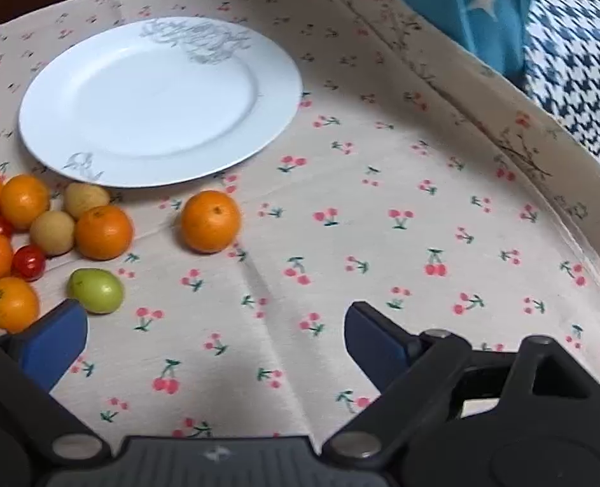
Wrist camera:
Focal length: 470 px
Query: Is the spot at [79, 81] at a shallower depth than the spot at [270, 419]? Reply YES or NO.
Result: NO
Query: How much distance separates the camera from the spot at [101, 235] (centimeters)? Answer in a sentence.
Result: I'd say 23.7 cm.
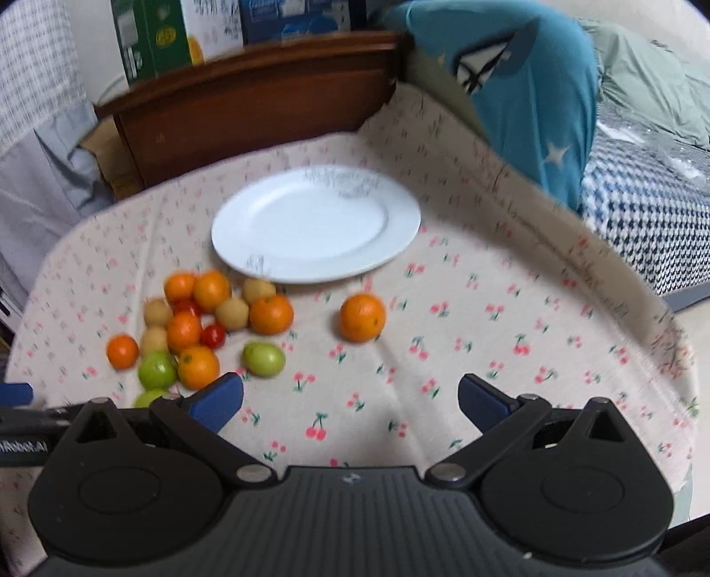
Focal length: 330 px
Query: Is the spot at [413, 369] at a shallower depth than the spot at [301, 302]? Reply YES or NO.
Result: YES
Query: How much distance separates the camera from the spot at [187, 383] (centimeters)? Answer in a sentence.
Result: I'd say 20.1 cm.
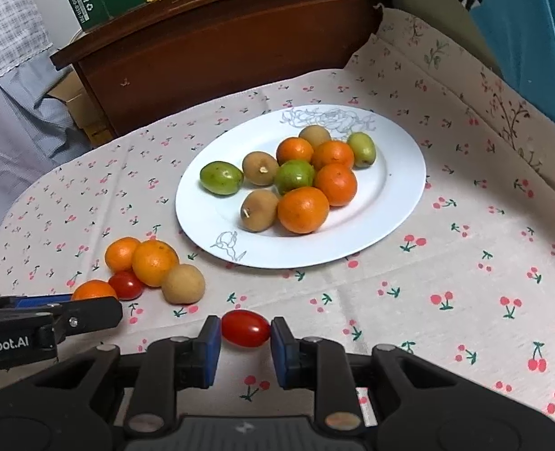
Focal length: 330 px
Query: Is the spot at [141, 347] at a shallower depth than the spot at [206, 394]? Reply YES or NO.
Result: NO
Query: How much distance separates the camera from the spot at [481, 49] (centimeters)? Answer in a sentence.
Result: I'd say 19.6 cm.
